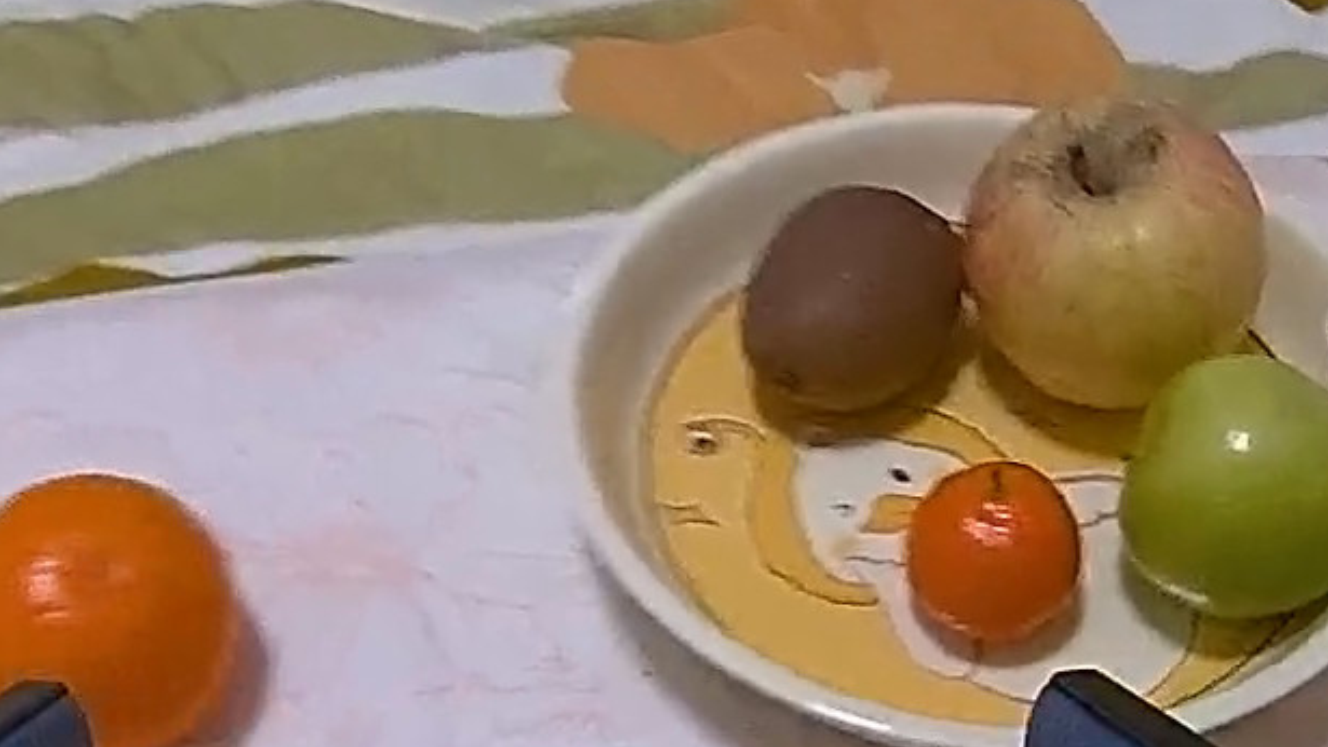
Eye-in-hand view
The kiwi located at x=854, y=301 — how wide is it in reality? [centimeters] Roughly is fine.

5 cm.

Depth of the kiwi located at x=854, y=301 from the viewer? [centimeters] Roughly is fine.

37 cm.

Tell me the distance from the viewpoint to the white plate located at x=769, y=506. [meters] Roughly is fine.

0.37 m.

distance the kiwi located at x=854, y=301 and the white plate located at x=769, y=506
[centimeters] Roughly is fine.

5 cm.

